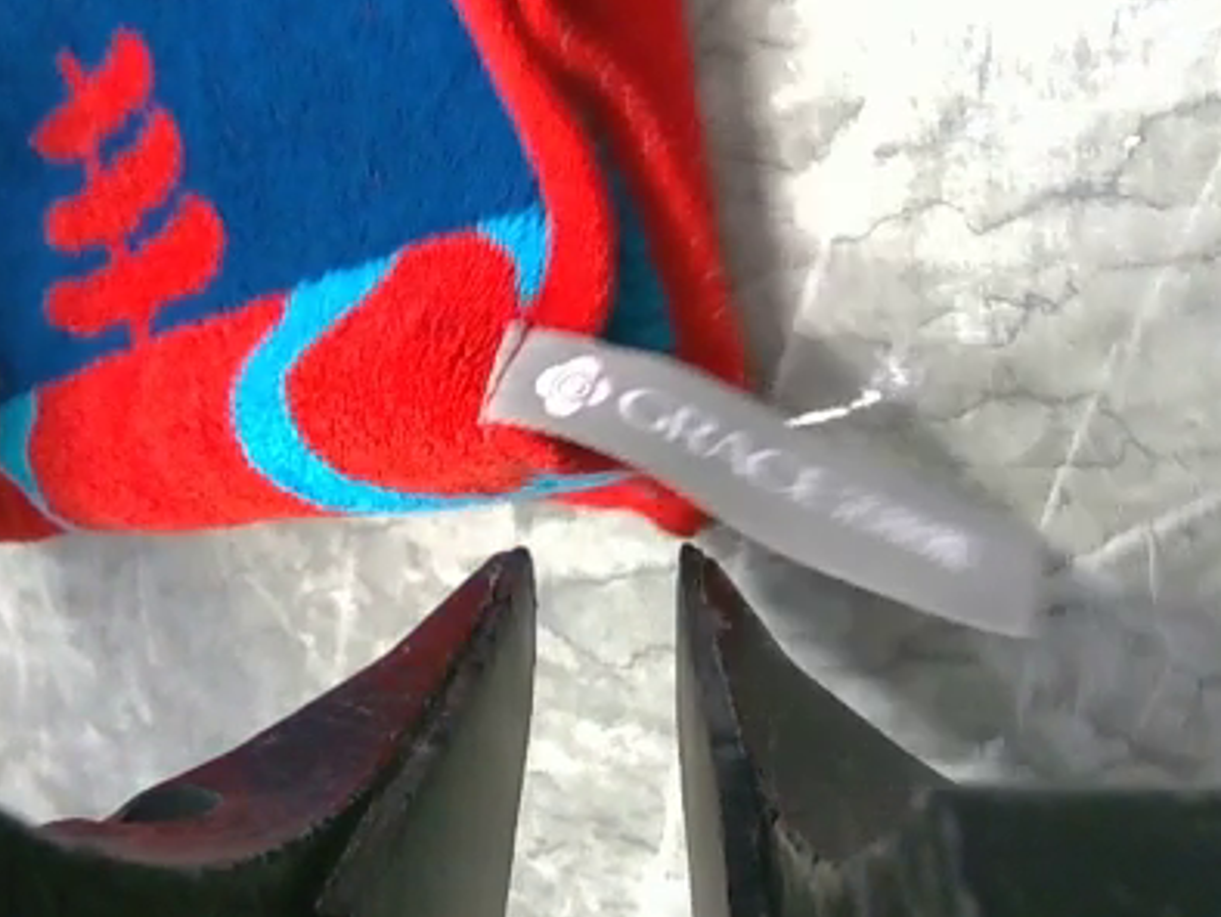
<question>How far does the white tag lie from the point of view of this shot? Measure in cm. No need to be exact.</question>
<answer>13</answer>
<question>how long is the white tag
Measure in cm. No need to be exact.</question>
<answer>6</answer>
